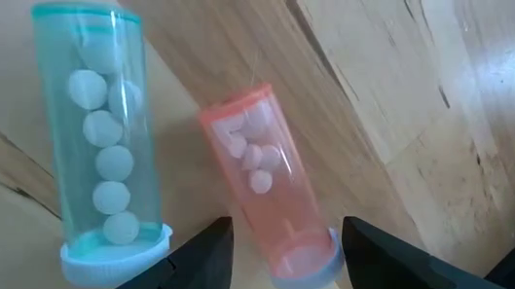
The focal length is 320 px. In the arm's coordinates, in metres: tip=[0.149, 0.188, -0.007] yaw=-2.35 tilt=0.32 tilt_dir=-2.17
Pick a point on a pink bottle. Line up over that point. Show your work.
Pink bottle: pixel (271, 190)
Going straight down, the gripper lands at: (293, 229)
Error right in the image ≈ -0.009 m
Error up in the image ≈ 0.016 m
Image right, in the arm's axes = (cos(yaw), sin(yaw)) = (cos(-2.35), sin(-2.35)) = (-0.703, -0.711)
Image up, in the arm's axes = (-sin(yaw), cos(yaw)) = (0.711, -0.703)
Move = error right × image right + error up × image up = -0.009 × (-0.703, -0.711) + 0.016 × (0.711, -0.703) = (0.018, -0.005) m
Goal = tip + move = (0.149, 0.188) + (0.018, -0.005) = (0.167, 0.183) m
Length of the move = √(0.018² + (-0.005)²) = 0.019 m
Lined up before moving (within 0.02 m)? 0.019 < 0.02, so yes
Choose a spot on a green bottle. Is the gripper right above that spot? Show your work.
Green bottle: pixel (100, 166)
Going straight down, the gripper lands at: (293, 229)
Error right in the image ≈ -0.057 m
Error up in the image ≈ 0.027 m
Image right, in the arm's axes = (cos(yaw), sin(yaw)) = (cos(-2.35), sin(-2.35)) = (-0.703, -0.711)
Image up, in the arm's axes = (-sin(yaw), cos(yaw)) = (0.711, -0.703)
Move = error right × image right + error up × image up = -0.057 × (-0.703, -0.711) + 0.027 × (0.711, -0.703) = (0.059, 0.022) m
Goal = tip + move = (0.149, 0.188) + (0.059, 0.022) = (0.208, 0.210) m
Length of the move = √(0.059² + 0.022²) = 0.063 m
Lined up (within 0.02 m)? 0.063 ≥ 0.02, so no
